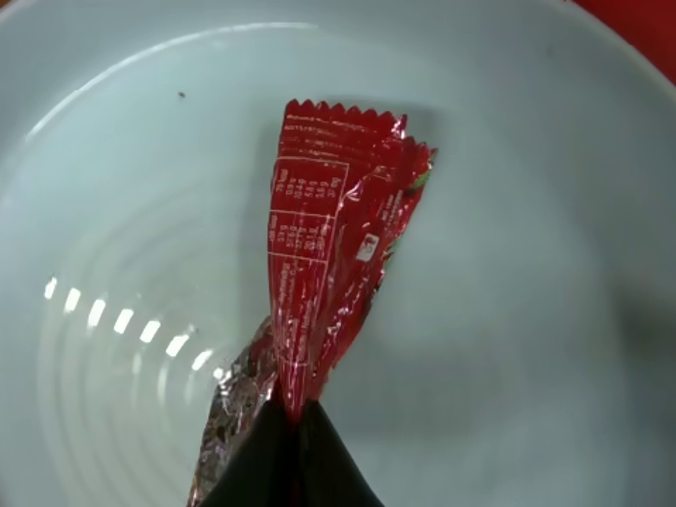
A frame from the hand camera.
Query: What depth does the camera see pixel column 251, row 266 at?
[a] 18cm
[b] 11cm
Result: b
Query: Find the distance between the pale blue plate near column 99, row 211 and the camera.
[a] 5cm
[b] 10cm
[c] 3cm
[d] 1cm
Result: b
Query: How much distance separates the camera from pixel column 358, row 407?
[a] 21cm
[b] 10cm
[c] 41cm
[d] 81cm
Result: b
